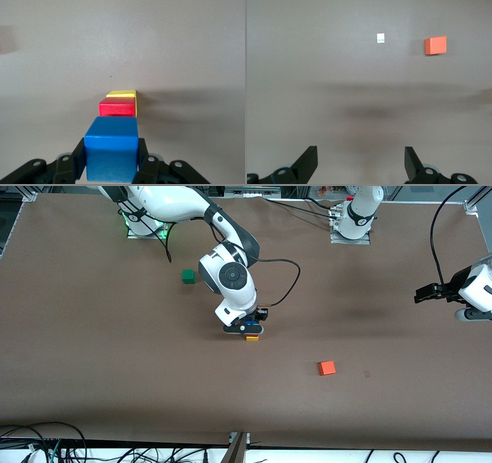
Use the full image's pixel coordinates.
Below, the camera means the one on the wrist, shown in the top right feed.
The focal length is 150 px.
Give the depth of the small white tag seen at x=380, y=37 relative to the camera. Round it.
19 in

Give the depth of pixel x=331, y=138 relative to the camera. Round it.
23 in

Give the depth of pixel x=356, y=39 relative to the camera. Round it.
19 in

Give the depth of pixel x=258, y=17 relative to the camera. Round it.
19 in

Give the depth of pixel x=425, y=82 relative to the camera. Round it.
21 in

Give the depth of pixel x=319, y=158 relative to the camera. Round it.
24 in

